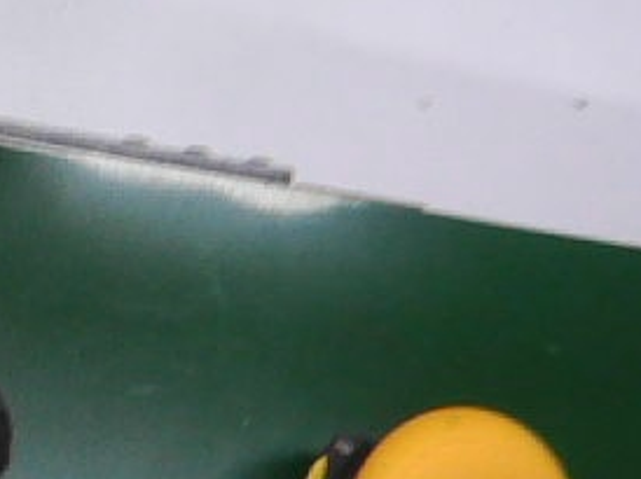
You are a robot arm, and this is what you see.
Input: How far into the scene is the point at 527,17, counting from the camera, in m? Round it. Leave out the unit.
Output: 0.37
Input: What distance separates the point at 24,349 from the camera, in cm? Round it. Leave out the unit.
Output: 24
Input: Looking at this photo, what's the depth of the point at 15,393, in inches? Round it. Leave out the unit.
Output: 9
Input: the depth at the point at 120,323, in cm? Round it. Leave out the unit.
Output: 24
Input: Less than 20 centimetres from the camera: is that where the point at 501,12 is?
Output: no
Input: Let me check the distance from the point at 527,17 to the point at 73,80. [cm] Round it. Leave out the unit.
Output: 15
